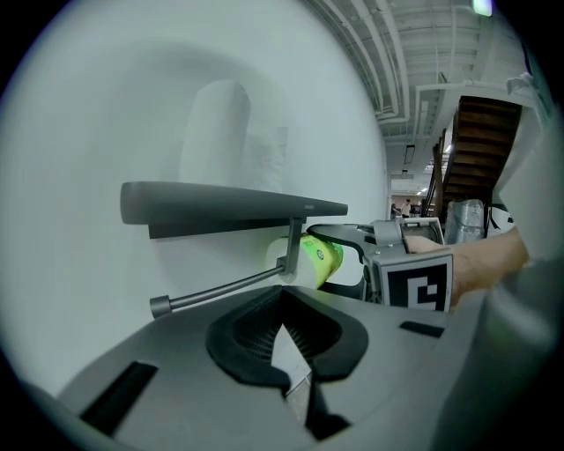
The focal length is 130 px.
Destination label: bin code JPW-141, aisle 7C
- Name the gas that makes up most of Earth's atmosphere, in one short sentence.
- Nitrogen makes up most of Earth's atmosphere.
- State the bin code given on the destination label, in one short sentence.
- The bin code is JPW-141.
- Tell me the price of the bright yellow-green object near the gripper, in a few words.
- Can't tell from the photo.
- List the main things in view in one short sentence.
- There is a grey bar-shaped fixture with a thin rod, a yellow-green object, a gripper with a black-and-white marker, a person's arm, a white wall and a dark staircase.
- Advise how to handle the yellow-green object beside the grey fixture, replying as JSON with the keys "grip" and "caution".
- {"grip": "hold it gently around its sides", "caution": "avoid knocking the grey rod and bar next to it"}
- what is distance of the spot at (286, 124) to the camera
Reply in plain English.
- Roughly 0.222 meters.
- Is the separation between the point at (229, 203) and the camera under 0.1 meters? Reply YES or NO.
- YES
